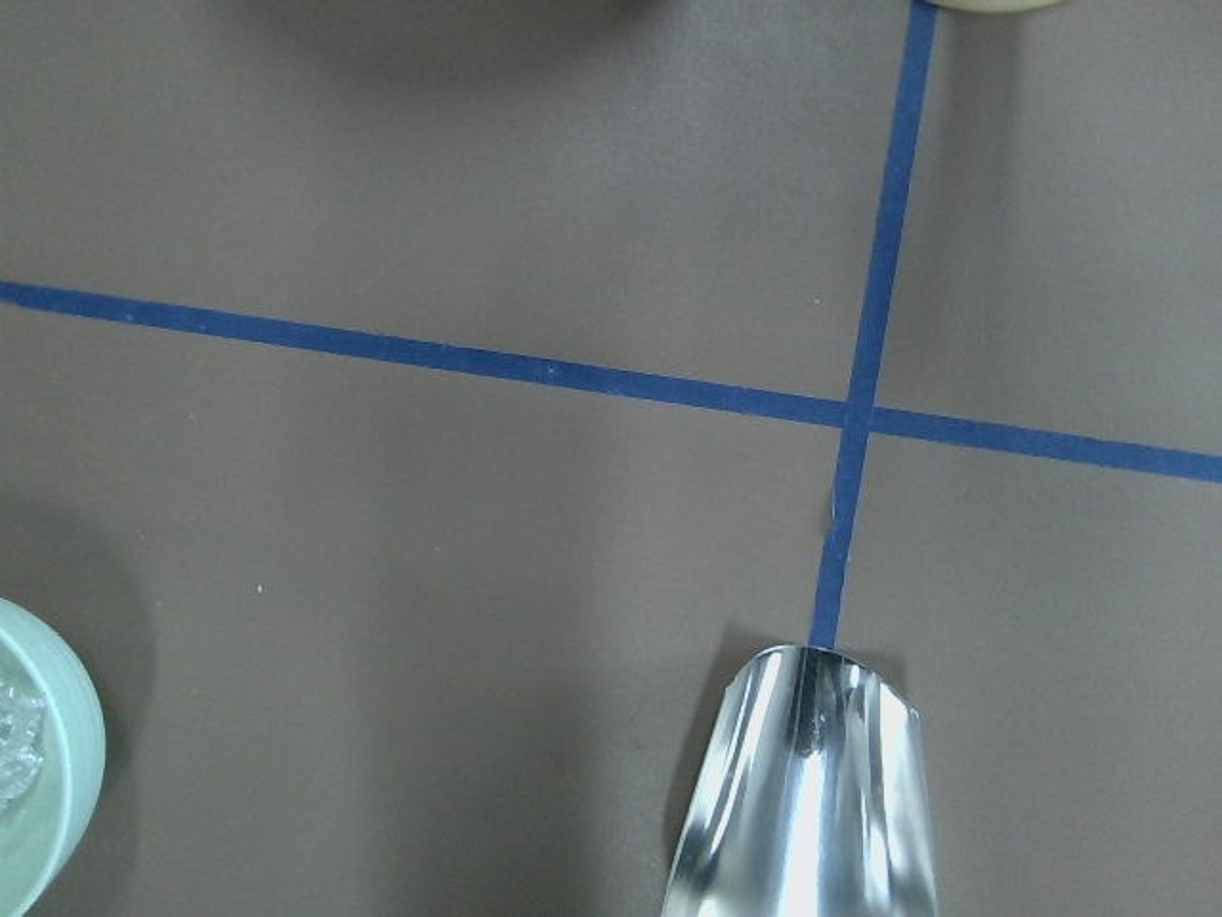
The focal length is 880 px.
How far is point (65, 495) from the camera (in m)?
0.354
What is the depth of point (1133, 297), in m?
0.329
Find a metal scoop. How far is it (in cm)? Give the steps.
Pixel: (808, 816)
Edges: (699, 781), (923, 781)
Size in pixels = 923 - 699 = 224 px
True size ~ 8.2 cm
Depth = focal length * true size / size in pixels = 880 * 8.2 / 224 = 32.2 cm
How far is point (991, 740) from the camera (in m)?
0.334
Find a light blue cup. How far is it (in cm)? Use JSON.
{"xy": [44, 822], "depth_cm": 33.6}
